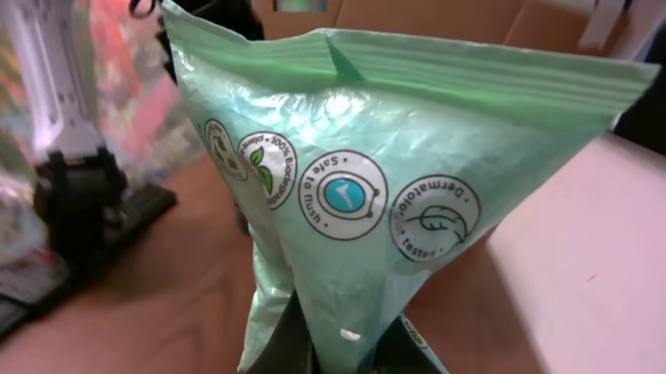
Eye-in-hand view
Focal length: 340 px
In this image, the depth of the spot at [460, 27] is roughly 779 millimeters.
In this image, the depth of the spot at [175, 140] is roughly 985 millimeters.
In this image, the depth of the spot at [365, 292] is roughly 66 millimeters.
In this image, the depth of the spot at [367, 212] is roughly 65 millimeters.
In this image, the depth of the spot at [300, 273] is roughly 70 millimeters.
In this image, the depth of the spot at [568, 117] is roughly 62 millimeters.
